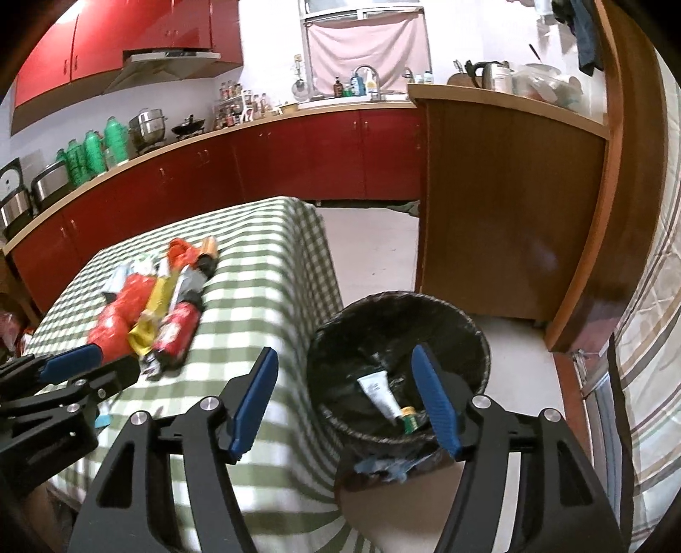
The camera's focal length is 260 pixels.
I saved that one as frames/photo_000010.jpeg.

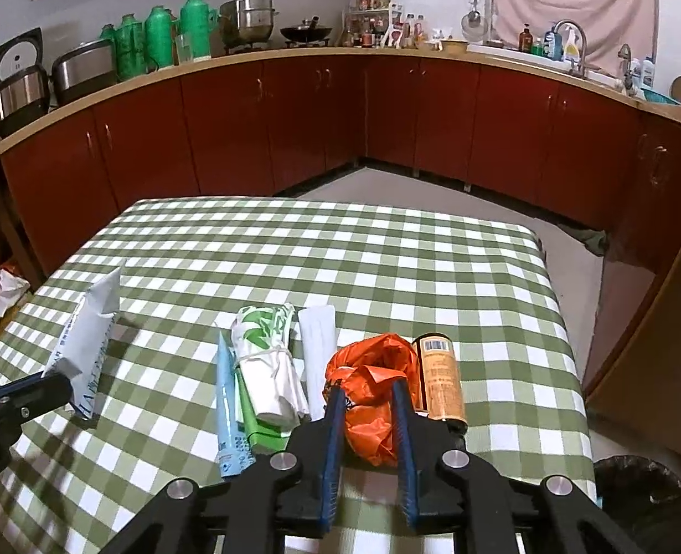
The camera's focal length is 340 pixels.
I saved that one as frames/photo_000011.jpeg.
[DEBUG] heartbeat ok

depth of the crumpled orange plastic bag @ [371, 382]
0.120 m
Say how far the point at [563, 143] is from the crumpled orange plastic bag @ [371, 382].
1.634 m
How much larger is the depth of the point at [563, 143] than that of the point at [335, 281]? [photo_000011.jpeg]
0.987 m
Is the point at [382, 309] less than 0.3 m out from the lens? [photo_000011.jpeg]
yes
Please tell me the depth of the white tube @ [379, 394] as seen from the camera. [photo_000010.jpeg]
0.323 m
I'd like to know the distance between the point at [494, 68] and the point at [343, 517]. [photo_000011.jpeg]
1.723 m
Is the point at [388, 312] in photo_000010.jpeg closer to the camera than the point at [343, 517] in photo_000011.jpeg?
no
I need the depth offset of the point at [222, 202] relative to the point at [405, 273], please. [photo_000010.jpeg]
0.592 m
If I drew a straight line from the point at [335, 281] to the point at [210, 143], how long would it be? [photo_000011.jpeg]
1.199 m
